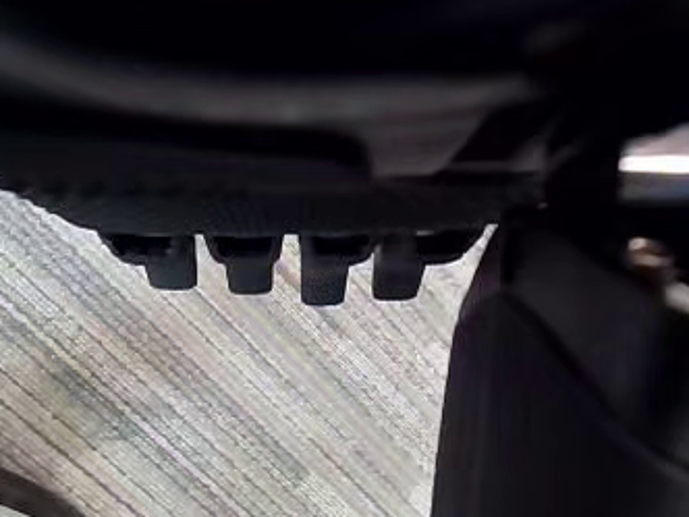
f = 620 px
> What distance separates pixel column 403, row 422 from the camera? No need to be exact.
~54cm
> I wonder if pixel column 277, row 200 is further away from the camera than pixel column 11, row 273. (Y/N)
N
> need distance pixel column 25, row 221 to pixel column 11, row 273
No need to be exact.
~4cm
